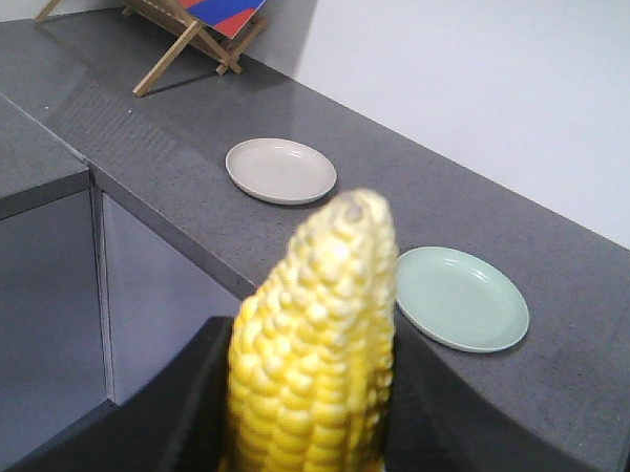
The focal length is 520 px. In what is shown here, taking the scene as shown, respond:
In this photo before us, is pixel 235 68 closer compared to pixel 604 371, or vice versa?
pixel 604 371

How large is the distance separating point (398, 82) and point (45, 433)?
1.13m

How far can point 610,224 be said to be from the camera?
982 mm

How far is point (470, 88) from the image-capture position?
104.6 centimetres

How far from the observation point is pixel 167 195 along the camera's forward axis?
85.0 cm

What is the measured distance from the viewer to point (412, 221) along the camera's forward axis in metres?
0.92

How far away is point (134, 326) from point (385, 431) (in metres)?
1.03

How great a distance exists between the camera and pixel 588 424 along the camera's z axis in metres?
0.65

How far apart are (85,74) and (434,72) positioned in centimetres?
74.1

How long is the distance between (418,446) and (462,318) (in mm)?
689

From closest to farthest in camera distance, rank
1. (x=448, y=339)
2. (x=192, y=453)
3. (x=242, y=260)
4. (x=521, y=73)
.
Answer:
(x=192, y=453) < (x=448, y=339) < (x=242, y=260) < (x=521, y=73)

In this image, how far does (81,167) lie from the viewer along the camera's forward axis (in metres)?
0.87

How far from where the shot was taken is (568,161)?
984mm

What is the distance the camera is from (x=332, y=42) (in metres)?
1.21

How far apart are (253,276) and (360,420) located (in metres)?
0.65

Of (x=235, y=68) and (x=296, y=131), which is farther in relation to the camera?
(x=235, y=68)

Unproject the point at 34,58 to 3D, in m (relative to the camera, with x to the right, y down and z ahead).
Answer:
(-0.612, -0.389, 1.132)

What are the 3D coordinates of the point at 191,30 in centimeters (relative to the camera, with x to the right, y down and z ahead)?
(-25.7, -42.9, 108.3)

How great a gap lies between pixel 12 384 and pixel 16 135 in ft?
1.60

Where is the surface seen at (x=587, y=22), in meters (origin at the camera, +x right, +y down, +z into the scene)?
(0.456, -0.359, 0.877)

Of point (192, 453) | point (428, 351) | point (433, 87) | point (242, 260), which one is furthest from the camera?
point (433, 87)

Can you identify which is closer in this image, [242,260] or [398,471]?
[398,471]

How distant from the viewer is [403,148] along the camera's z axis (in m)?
1.13
